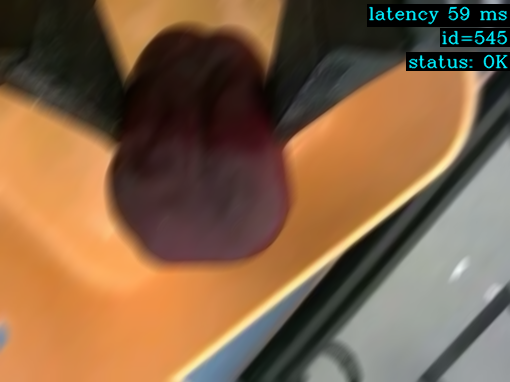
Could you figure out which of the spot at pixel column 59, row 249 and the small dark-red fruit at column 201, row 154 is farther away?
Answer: The spot at pixel column 59, row 249
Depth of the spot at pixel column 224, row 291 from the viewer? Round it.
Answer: 13 cm
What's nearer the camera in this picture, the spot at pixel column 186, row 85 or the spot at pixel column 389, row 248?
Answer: The spot at pixel column 186, row 85
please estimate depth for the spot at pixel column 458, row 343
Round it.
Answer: 134 cm
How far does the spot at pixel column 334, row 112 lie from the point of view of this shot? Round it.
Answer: 17 cm
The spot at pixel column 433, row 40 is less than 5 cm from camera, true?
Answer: Yep
